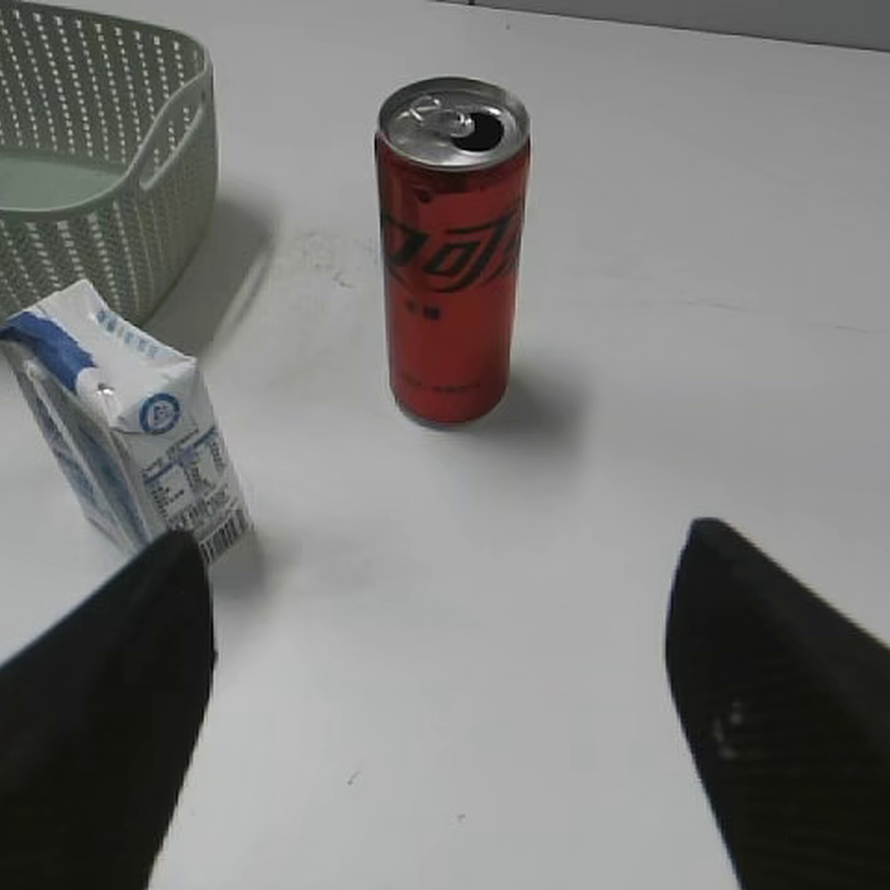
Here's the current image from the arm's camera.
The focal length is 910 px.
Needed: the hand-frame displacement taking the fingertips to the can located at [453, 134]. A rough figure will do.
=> Right 7 mm; up 30 mm; forward 226 mm
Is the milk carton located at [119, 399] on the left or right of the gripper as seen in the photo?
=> Left
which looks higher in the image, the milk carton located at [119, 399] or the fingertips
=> The milk carton located at [119, 399]
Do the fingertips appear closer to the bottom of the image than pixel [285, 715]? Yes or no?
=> No
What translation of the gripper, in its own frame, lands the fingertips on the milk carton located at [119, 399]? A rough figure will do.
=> Left 98 mm; down 41 mm; forward 163 mm
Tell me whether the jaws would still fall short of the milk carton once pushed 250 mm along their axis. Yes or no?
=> No
